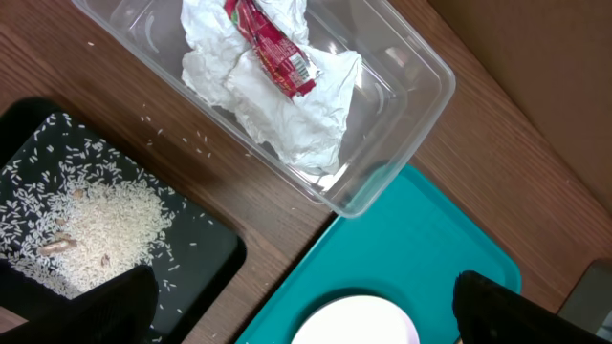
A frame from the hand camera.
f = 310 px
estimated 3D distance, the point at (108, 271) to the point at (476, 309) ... 15.2 in
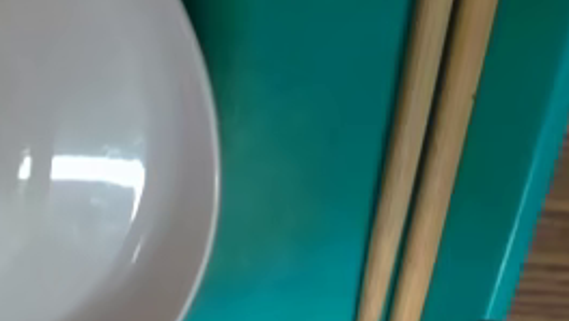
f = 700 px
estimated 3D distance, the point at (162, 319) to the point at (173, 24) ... 2.7 in
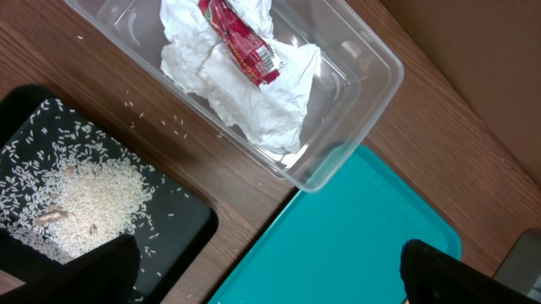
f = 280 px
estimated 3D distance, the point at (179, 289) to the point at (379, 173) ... 13.5 in
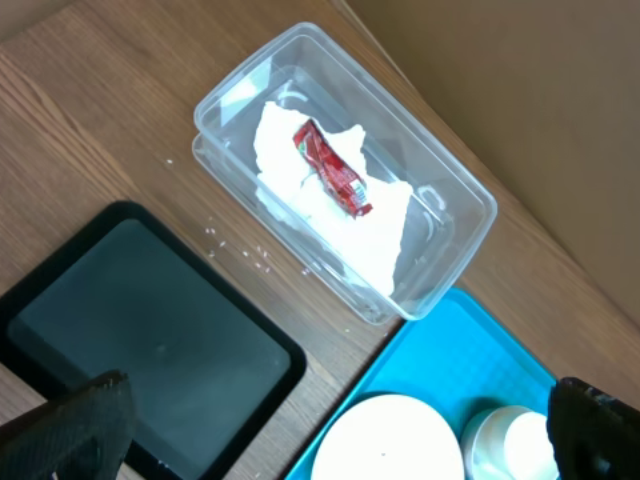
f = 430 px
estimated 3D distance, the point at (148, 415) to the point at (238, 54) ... 17.5 in
